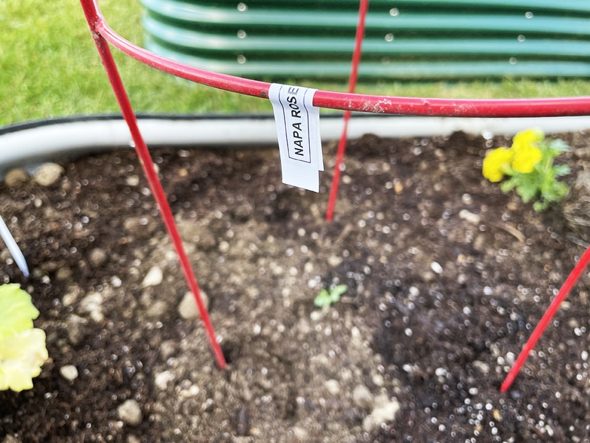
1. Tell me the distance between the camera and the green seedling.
0.629m.
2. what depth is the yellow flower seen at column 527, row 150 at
0.656m.
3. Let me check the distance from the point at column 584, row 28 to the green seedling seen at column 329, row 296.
0.481m.
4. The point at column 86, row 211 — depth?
0.651m.
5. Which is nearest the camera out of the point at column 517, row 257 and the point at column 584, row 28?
The point at column 517, row 257.
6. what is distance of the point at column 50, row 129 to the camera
0.661m.
